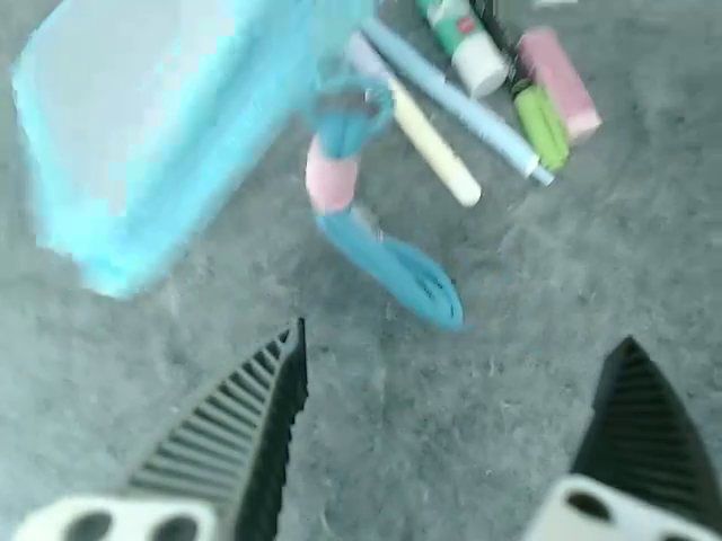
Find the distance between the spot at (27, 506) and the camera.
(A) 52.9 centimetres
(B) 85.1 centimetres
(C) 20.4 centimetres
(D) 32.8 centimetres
(C)
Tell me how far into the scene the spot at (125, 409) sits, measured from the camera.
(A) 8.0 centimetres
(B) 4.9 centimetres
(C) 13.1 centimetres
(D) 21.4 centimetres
(D)
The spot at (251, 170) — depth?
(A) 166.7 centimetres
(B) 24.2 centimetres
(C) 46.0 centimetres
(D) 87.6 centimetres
(B)
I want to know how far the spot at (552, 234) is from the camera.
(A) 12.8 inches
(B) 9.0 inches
(B)
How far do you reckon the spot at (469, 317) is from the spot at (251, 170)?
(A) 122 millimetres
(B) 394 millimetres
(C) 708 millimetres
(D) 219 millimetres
(A)
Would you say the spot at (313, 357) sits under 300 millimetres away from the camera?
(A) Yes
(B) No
(A)
